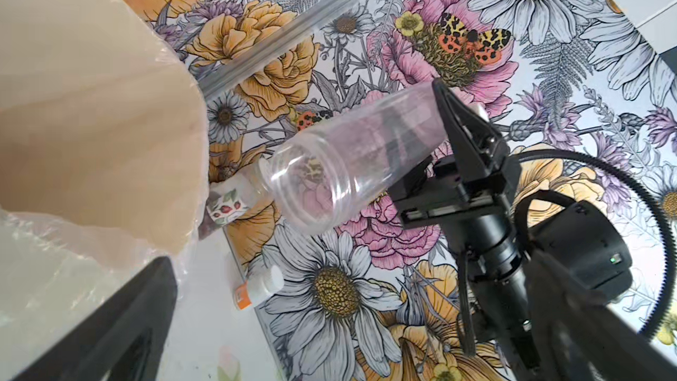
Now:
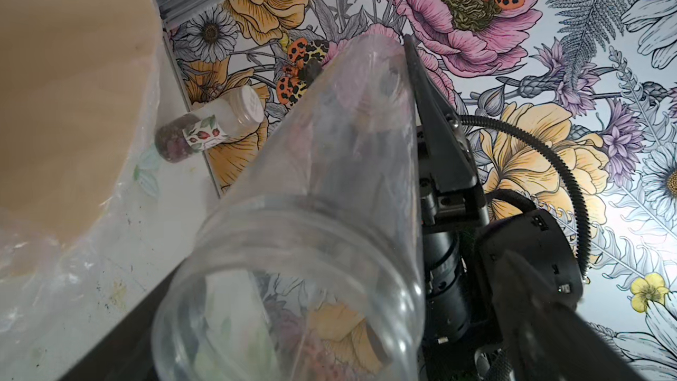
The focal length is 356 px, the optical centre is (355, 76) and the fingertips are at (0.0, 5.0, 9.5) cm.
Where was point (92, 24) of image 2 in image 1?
[156, 113]
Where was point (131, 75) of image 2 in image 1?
[191, 147]
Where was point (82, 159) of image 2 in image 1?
[168, 208]
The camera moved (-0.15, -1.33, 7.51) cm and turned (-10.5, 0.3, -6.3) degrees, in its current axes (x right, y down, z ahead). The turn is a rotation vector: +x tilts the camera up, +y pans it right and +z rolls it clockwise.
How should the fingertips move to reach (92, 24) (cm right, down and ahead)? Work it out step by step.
Same point in image 1: (156, 113)
Lens distortion: small
Corrected for the turn = (156, 113) rotated by (10.5, -0.3, 6.3) degrees = (154, 25)
Parallax in x = 154 - 92 = 62 px
Pixels from centre = 154 - 355 = -201 px
Depth = (focal length * move right - pixels from centre * move ahead) / parallax = (356 * (-0.15) - (-201) * 7.51) / 62 = (-53.4 - (-1509.51)) / 62 = 1456.11 / 62 = 23.5 cm
Right of the camera ~ -17.4 cm
Down from the camera ~ -3.2 cm
From the fingertips = (right, down, depth) - fingertips = (-17.4, -3.2, 23.5) - (0.0, 5.0, 9.5) = (-17.4, -8.2, 14.0) cm
Is that point where the fingertips would close? no
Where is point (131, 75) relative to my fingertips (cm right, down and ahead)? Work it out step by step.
Same point in image 1: (191, 147)
Lens distortion: small
Corrected for the turn = (191, 147) rotated by (10.5, -0.3, 6.3) degrees = (188, 63)
Parallax in x = 188 - 131 = 57 px
Pixels from centre = 188 - 355 = -167 px
Depth = (focal length * move right - pixels from centre * move ahead) / parallax = (356 * (-0.15) - (-167) * 7.51) / 57 = (-53.4 - (-1254.17)) / 57 = 1200.77 / 57 = 21.1 cm
Right of the camera = (x - centre x) * depth / focal length = (131 - 355) * 21.1 / 356 = -13.3 cm
Down from the camera = (y - centre y) * depth / focal length = (75 - 76) * 21.1 / 356 = -0.1 cm
From the fingertips = (right, down, depth) - fingertips = (-13.3, -0.1, 21.1) - (0.0, 5.0, 9.5) = (-13.3, -5.1, 11.6) cm
Is that point where the fingertips would close? no
